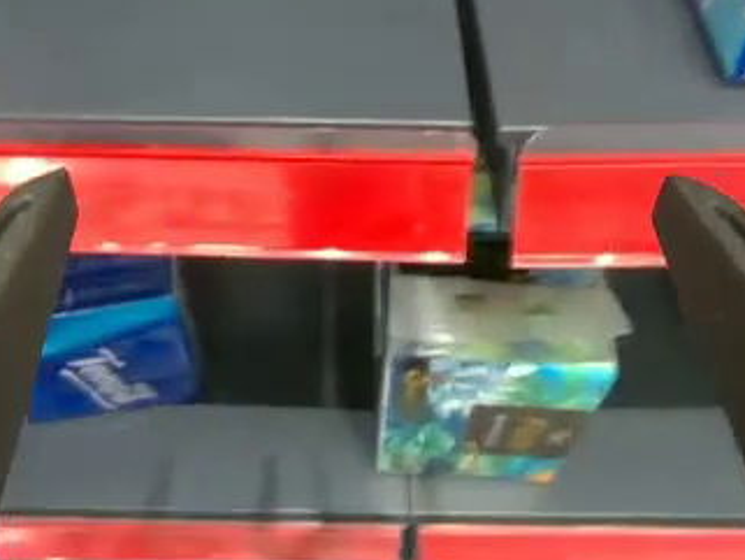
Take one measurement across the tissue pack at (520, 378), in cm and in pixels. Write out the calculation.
Real size ≈ 13.4 cm
Edge pixels: (385, 370), (612, 385)
Size in pixels = √((612 - 385)² + (385 - 370)²) = 227 px
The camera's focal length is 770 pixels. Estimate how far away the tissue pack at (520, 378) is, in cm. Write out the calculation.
Distance from the camera = focal length · real size / size in pixels = 770 · 13.4 / 227 = 45.5 cm
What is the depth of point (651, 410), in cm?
62.6
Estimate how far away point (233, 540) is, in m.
0.603
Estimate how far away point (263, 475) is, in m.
0.607
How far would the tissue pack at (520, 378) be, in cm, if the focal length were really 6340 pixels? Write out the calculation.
Distance from the camera = focal length · real size / size in pixels = 6340 · 13.4 / 227 = 374.3 cm
